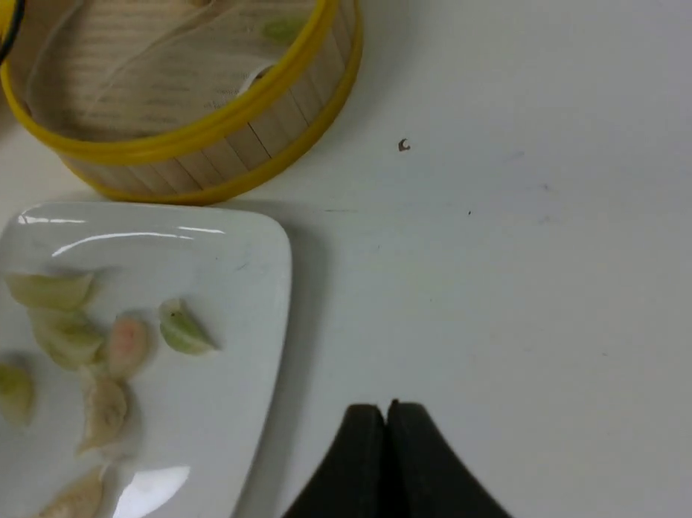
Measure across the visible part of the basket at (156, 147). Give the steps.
Real span ≈ 23.2 cm
Edge pixels: (8, 102), (344, 102)
Span in the image = 344 - 8 = 336 px
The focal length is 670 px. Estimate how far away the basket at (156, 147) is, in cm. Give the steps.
Depth = focal length × real span / span in the image = 670 × 23.2 / 336 = 46.3 cm
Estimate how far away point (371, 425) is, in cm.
10.4
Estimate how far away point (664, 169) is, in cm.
40.7
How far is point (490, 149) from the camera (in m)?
0.444
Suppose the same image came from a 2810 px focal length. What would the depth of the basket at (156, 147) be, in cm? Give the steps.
Depth = focal length × real span / span in the image = 2810 × 23.2 / 336 = 194.0 cm
